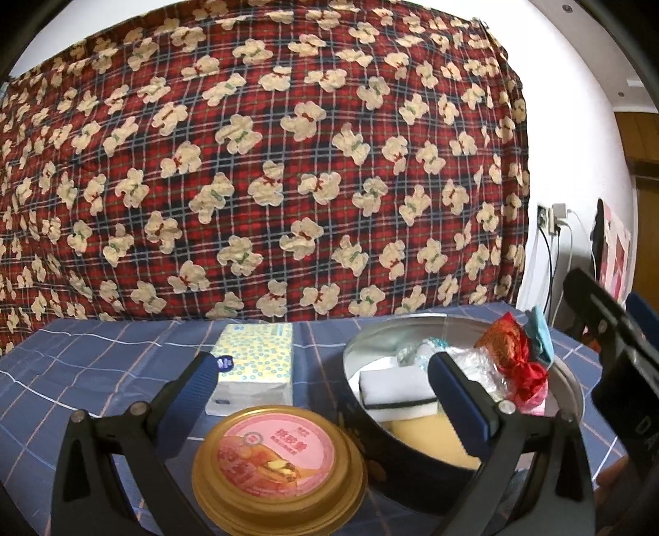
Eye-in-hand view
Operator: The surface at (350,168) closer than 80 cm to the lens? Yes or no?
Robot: yes
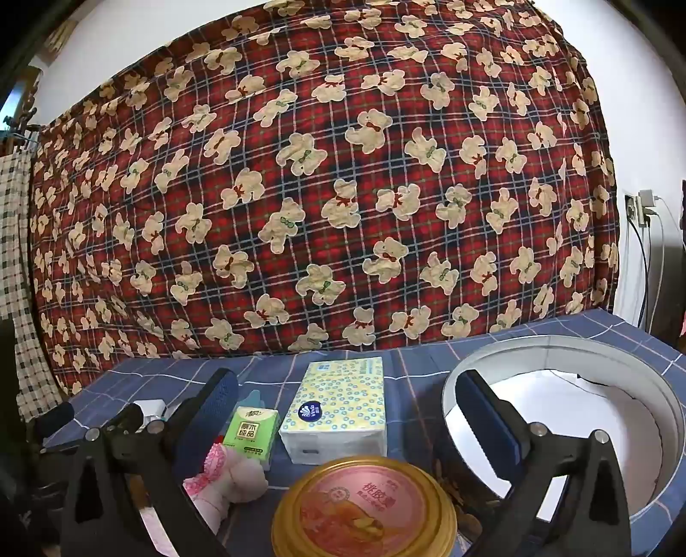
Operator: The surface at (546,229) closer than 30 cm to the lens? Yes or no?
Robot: no
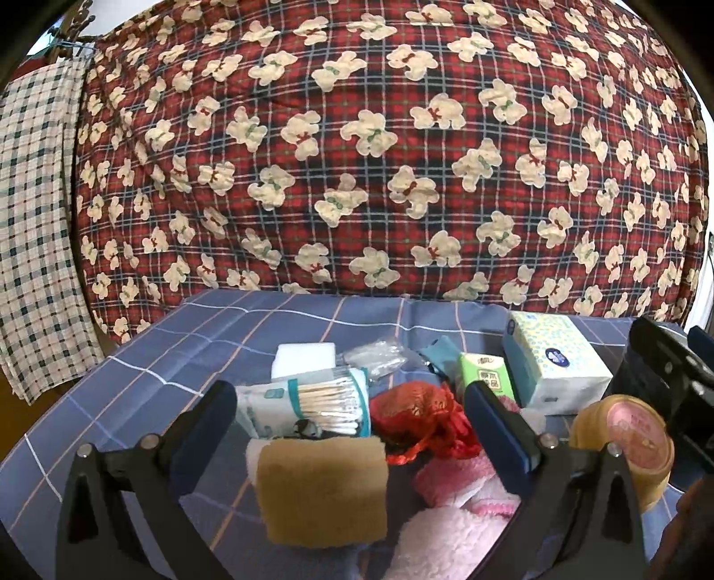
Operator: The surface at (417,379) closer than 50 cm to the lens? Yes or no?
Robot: yes
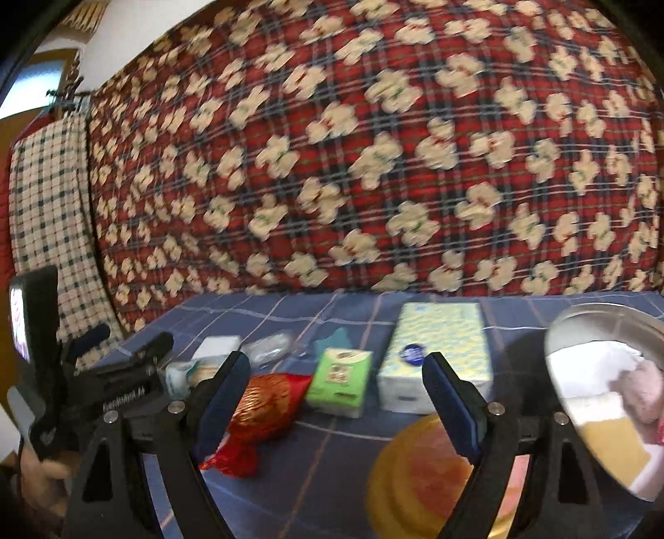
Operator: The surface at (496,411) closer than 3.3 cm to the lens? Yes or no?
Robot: no
